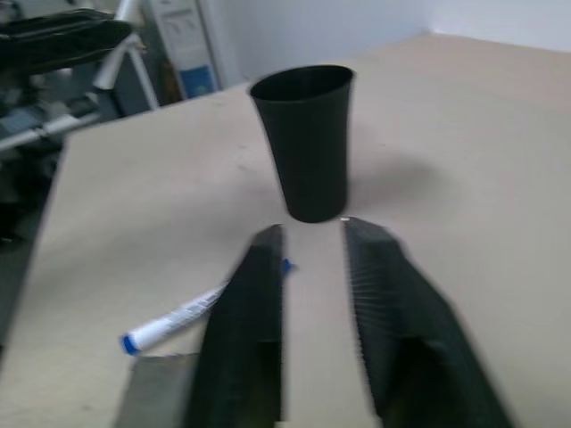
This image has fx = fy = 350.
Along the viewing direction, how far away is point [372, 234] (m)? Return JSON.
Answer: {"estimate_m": 0.084}
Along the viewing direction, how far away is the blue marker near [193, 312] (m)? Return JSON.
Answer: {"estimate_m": 0.250}
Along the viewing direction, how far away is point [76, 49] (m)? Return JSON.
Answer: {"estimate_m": 0.230}
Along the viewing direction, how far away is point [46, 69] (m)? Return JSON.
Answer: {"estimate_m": 0.224}
